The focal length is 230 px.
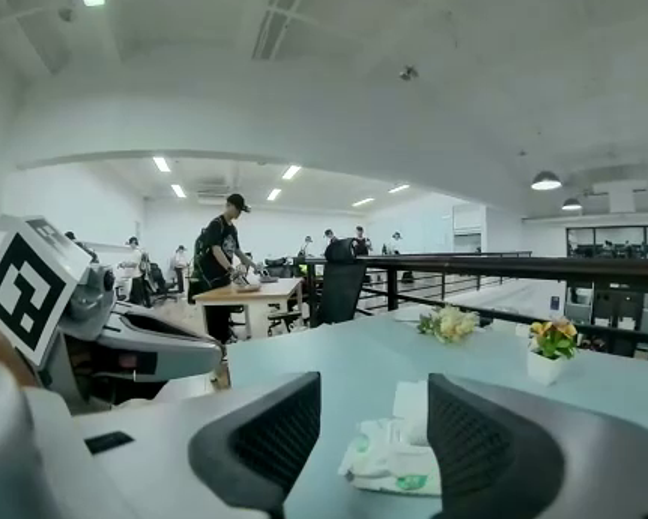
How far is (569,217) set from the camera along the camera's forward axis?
12.494 feet

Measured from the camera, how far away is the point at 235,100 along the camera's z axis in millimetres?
2177

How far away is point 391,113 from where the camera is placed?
8.962 ft

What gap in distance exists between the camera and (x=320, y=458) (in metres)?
0.258

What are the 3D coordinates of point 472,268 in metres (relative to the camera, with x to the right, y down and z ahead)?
(0.600, 0.035, 0.790)

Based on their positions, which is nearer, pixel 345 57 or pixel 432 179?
pixel 345 57

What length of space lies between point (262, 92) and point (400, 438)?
3.018 meters

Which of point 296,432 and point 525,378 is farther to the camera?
point 525,378

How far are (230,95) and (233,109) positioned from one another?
0.171 m

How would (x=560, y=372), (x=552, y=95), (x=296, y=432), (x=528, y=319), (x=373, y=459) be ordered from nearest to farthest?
(x=296, y=432) → (x=373, y=459) → (x=560, y=372) → (x=528, y=319) → (x=552, y=95)

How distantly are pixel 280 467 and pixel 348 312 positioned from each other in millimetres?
1314

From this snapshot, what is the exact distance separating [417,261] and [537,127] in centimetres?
391.3

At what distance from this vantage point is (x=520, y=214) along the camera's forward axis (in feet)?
14.306

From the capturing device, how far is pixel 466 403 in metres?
0.057

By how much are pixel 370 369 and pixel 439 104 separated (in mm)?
3744

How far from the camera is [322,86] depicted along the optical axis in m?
2.432

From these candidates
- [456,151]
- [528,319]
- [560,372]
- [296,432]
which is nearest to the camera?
[296,432]

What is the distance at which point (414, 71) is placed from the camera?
179.6 cm

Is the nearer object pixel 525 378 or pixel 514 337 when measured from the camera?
pixel 525 378

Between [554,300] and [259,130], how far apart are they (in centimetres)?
780.2

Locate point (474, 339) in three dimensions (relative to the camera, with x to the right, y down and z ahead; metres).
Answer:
(0.465, 0.256, 0.586)

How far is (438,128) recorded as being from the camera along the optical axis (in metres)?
2.967

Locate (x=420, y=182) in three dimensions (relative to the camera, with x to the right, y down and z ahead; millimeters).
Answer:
(1435, -1198, 3156)
